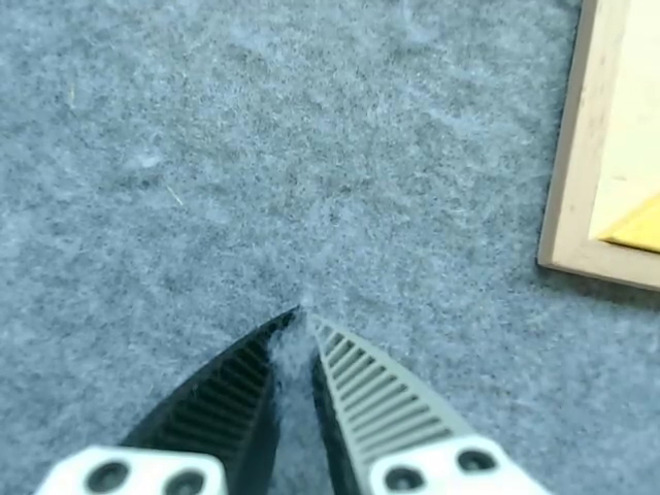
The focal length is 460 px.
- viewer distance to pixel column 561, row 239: 4.9 inches
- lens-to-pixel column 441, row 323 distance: 4.9 inches
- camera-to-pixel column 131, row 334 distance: 4.9 inches
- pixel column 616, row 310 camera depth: 5.0 inches
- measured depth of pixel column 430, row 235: 5.0 inches
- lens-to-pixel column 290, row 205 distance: 5.0 inches
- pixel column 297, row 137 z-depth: 5.0 inches
